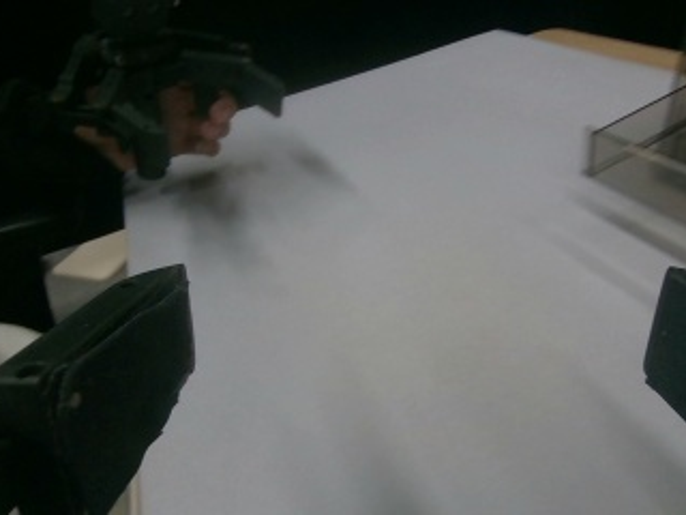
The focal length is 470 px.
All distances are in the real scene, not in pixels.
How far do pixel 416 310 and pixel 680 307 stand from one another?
17.3 cm

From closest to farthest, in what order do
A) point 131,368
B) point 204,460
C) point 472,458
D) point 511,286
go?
1. point 131,368
2. point 472,458
3. point 204,460
4. point 511,286

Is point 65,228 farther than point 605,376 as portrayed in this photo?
Yes

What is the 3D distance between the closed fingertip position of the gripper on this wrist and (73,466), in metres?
0.07

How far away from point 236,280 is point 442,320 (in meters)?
0.14

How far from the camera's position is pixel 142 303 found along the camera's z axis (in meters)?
0.08

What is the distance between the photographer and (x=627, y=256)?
0.25 m

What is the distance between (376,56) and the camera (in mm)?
621

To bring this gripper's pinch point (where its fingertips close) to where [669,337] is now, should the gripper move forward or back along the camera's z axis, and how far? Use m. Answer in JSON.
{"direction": "back", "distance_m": 0.032}

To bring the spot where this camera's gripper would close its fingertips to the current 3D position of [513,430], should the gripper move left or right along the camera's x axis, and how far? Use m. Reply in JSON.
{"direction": "right", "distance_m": 0.054}

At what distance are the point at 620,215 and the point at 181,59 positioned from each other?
308 mm

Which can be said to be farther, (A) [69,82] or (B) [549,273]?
(A) [69,82]

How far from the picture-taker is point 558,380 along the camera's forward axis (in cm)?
19.7

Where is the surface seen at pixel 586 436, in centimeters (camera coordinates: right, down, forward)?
(9.5, 7.0, 17.6)

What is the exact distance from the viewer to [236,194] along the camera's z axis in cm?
39.4

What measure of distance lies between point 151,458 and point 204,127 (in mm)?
253

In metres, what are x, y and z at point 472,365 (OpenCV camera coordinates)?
(0.061, 0.050, 0.213)

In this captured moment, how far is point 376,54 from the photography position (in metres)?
0.62

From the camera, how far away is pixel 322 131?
1.524 feet

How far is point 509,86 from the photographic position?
462 millimetres

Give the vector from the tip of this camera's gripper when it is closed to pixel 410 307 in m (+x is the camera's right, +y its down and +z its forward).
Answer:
(0.021, 0.021, 0.138)

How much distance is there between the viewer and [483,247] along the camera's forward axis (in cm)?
27.6

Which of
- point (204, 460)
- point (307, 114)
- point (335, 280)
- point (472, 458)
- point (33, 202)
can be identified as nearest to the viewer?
point (472, 458)

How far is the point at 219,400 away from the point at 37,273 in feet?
0.93

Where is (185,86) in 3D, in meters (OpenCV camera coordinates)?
(-0.118, -0.128, 0.357)

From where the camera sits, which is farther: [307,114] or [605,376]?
[307,114]

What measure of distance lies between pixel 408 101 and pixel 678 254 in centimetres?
31.4
